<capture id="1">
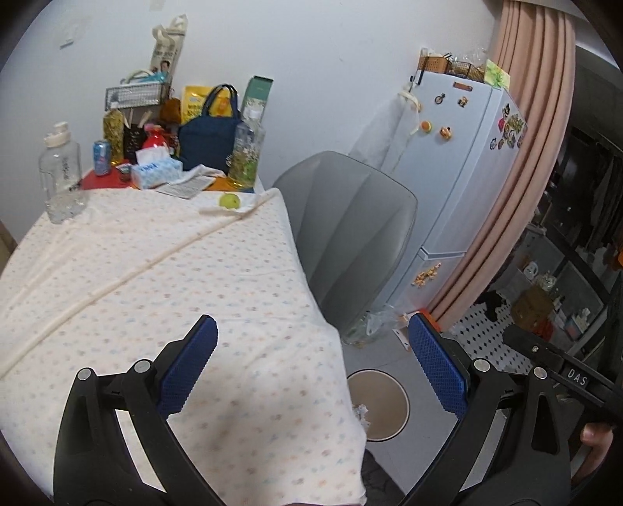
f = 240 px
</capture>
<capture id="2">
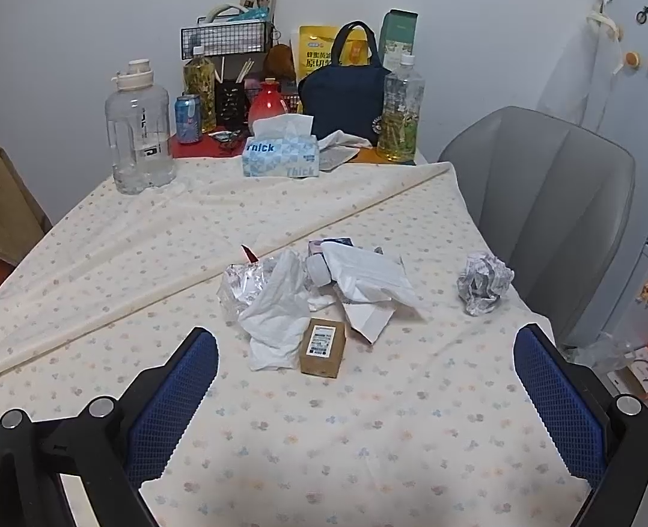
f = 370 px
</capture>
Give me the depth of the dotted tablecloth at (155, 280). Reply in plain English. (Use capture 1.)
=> The distance from the camera to the dotted tablecloth at (155, 280) is 32.9 cm.
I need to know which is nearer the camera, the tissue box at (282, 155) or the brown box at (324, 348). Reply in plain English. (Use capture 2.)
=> Out of the tissue box at (282, 155) and the brown box at (324, 348), closest to the camera is the brown box.
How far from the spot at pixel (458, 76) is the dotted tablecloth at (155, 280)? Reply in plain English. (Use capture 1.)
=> In the real scene, the dotted tablecloth at (155, 280) and the spot at pixel (458, 76) are separated by 133.5 cm, point to point.
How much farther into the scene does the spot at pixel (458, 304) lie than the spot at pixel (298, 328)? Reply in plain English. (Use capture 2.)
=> The distance from the camera to the spot at pixel (458, 304) exceeds that to the spot at pixel (298, 328) by 7.4 cm.
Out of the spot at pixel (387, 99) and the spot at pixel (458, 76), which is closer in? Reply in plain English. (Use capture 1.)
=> Of the spot at pixel (387, 99) and the spot at pixel (458, 76), the camera is closer to the spot at pixel (458, 76).
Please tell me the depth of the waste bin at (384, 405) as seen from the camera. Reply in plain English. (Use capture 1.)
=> The camera sees the waste bin at (384, 405) at a depth of 66.2 cm.
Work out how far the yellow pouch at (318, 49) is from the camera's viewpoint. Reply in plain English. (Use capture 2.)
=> From where the picture was taken, the yellow pouch at (318, 49) is about 85.3 cm away.
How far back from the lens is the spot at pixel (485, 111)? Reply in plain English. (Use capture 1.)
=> In camera coordinates, the spot at pixel (485, 111) has a depth of 66.4 cm.
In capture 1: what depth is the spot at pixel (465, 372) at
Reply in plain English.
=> By my estimate, the spot at pixel (465, 372) is 6.3 cm from the camera.
